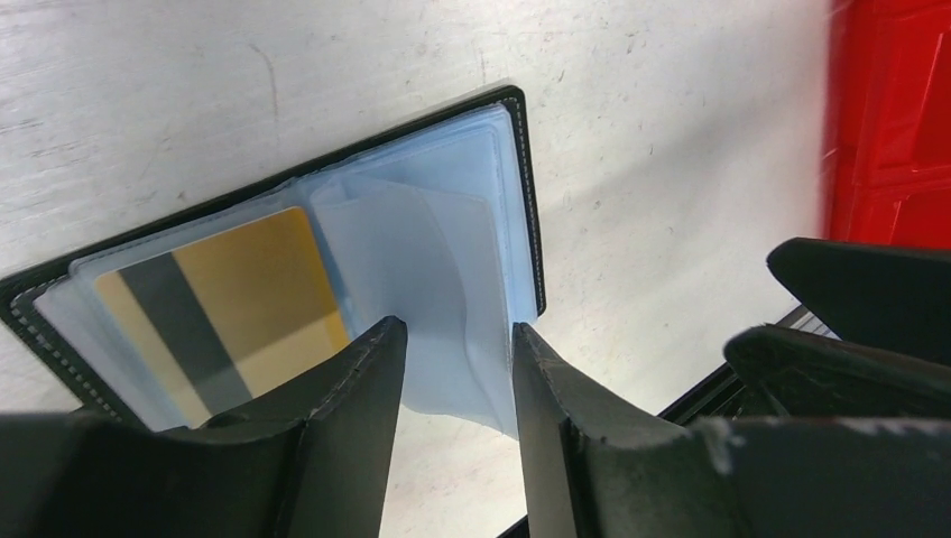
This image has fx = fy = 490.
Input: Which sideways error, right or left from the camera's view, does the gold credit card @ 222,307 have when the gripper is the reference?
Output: left
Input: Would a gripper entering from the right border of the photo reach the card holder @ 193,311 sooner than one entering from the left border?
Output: no
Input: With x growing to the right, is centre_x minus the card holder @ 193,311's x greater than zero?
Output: yes
